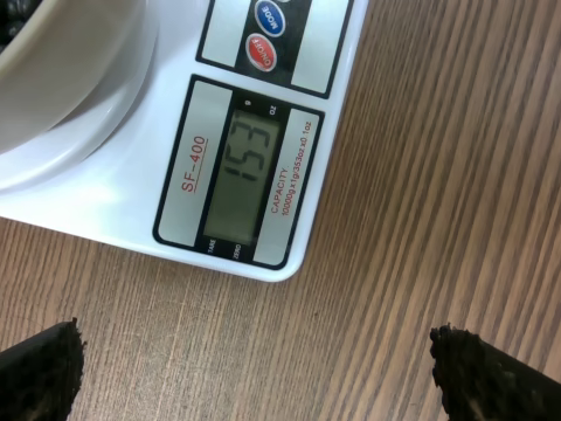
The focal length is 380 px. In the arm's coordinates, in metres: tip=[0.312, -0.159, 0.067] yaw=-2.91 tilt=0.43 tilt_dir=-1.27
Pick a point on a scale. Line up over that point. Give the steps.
Scale: at (174, 174)
Where the gripper would land: (270, 280)
Offset right in the image ≈ -0.037 m
Offset up in the image ≈ 0.047 m
Image right, in the arm's axes = (cos(yaw), sin(yaw)) = (cos(-2.91), sin(-2.91)) = (-0.973, -0.230)
Image up, in the arm's axes = (-sin(yaw), cos(yaw)) = (0.230, -0.973)
Move = offset right × image right + offset up × image up = -0.037 × (-0.973, -0.230) + 0.047 × (0.230, -0.973) = (0.047, -0.037) m
New position = tip + move = (0.312, -0.159) + (0.047, -0.037) = (0.359, -0.196) m
Distance to move = √(0.047² + (-0.037)²) = 0.060 m
Lined up to begin with (within 0.02 m)? 0.060 ≥ 0.02, so no
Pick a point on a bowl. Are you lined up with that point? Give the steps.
Bowl: at (49, 68)
Where the gripper would land: (270, 280)
Offset right in the image ≈ -0.045 m
Offset up in the image ≈ 0.064 m
Image right, in the arm's axes = (cos(yaw), sin(yaw)) = (cos(-2.91), sin(-2.91)) = (-0.973, -0.230)
Image up, in the arm's axes = (-sin(yaw), cos(yaw)) = (0.230, -0.973)
Move = offset right × image right + offset up × image up = -0.045 × (-0.973, -0.230) + 0.064 × (0.230, -0.973) = (0.059, -0.052) m
New position = tip + move = (0.312, -0.159) + (0.059, -0.052) = (0.371, -0.211) m
Distance to move = √(0.059² + (-0.052)²) = 0.079 m
Lined up (within 0.02 m)? 0.079 ≥ 0.02, so no
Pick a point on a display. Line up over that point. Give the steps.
Display: at (236, 206)
Where the gripper would land: (270, 280)
Offset right in the image ≈ -0.014 m
Offset up in the image ≈ 0.034 m
Image right, in the arm's axes = (cos(yaw), sin(yaw)) = (cos(-2.91), sin(-2.91)) = (-0.973, -0.230)
Image up, in the arm's axes = (-sin(yaw), cos(yaw)) = (0.230, -0.973)
Move = offset right × image right + offset up × image up = -0.014 × (-0.973, -0.230) + 0.034 × (0.230, -0.973) = (0.021, -0.030) m
New position = tip + move = (0.312, -0.159) + (0.021, -0.030) = (0.333, -0.189) m
Distance to move = √(0.021² + (-0.030)²) = 0.037 m
Lined up to begin with (within 0.02 m)? 0.037 ≥ 0.02, so no
